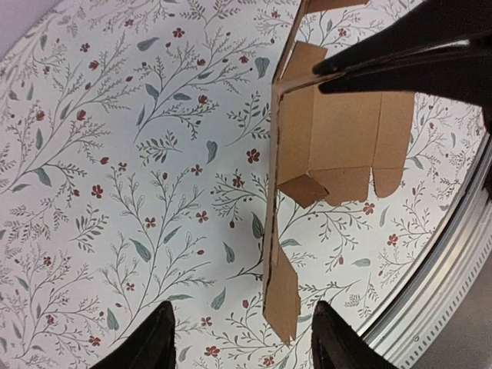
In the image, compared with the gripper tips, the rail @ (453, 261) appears higher.
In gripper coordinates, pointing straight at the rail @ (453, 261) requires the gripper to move down.
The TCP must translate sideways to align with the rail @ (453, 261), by 14.0 in right.
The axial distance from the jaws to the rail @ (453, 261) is 7.2 in.
